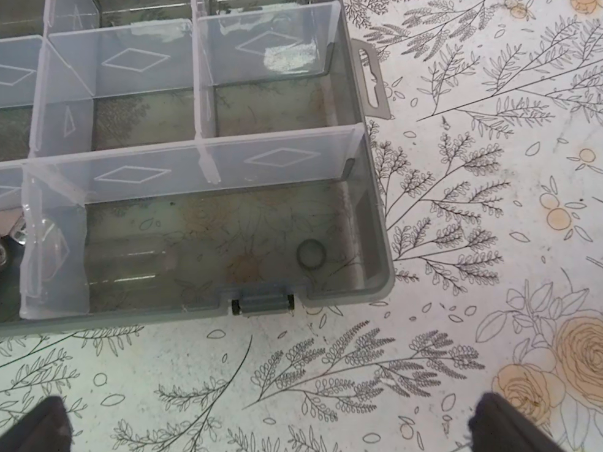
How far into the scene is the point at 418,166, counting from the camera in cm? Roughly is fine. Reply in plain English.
24 cm.
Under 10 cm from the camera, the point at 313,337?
no
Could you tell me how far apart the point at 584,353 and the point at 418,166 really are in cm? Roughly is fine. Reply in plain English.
approx 11 cm
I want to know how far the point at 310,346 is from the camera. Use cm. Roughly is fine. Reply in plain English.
The depth is 21 cm.
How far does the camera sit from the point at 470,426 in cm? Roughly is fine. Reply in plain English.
Close to 20 cm.
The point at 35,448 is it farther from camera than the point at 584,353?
no
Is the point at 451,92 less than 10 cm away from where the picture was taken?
no
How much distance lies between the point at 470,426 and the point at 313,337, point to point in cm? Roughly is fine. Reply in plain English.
Around 8 cm, point to point.
